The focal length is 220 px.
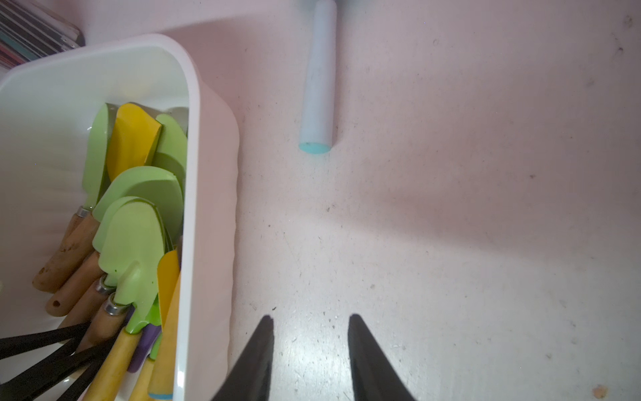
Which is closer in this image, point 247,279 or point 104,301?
point 247,279

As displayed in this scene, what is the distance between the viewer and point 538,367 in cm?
13.8

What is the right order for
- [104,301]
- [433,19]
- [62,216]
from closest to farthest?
1. [433,19]
2. [104,301]
3. [62,216]

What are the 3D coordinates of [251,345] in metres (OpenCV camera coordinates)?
(-0.020, 0.046, 0.076)

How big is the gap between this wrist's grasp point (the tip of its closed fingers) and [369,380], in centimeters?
3.4

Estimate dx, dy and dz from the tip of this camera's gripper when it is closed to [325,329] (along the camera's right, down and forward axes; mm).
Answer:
(10, 44, 81)

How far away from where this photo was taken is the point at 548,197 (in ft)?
0.463

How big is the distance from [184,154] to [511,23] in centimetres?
26.7

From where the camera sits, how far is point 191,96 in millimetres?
137

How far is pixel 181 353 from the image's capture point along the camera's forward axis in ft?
0.417

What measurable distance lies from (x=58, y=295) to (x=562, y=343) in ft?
1.378

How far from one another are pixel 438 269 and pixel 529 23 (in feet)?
0.543

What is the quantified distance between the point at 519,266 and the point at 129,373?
1.093 ft

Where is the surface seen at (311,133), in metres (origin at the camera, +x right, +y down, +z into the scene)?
(0.000, -0.046, 0.166)

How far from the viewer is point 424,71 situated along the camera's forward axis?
166 mm

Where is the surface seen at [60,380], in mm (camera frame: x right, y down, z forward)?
(-207, 138, 185)

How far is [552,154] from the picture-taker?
142mm

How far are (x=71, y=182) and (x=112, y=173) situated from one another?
7.4cm

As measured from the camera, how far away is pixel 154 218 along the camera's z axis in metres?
0.196

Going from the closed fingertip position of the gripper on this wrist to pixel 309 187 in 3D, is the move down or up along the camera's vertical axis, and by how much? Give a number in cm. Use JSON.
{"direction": "up", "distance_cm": 6.1}

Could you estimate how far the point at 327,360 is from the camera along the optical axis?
0.572ft

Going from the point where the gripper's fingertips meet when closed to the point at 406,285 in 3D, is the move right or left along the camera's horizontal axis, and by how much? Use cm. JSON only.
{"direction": "right", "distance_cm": 6.8}

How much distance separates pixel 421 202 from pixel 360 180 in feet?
0.151

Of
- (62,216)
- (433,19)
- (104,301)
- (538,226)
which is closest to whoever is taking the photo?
(538,226)

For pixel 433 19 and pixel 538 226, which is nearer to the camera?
pixel 538 226

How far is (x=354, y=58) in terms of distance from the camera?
0.182m

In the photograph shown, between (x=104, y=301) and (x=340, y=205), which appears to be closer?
(x=340, y=205)
